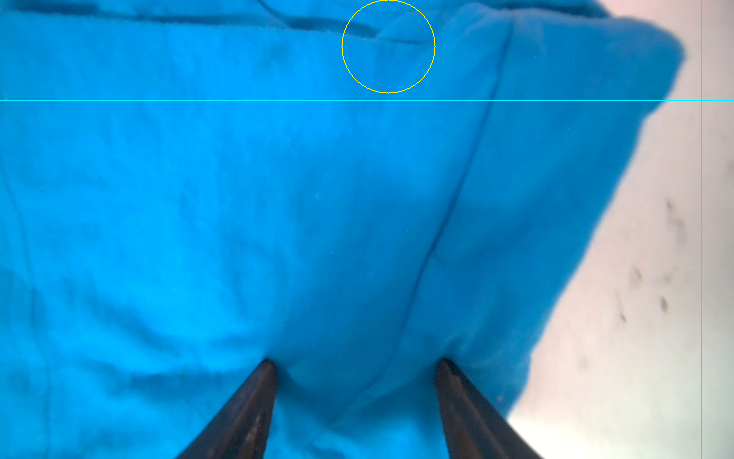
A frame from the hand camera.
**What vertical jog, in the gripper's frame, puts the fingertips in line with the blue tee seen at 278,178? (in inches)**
2.4 inches up

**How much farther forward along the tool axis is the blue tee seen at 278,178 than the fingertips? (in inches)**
0.9 inches

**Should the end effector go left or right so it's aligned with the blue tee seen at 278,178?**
left

